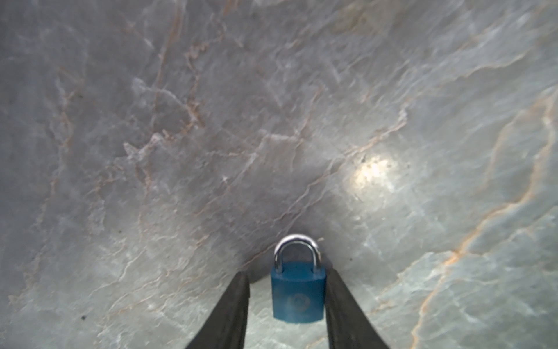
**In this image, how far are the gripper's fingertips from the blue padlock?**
0.5 inches

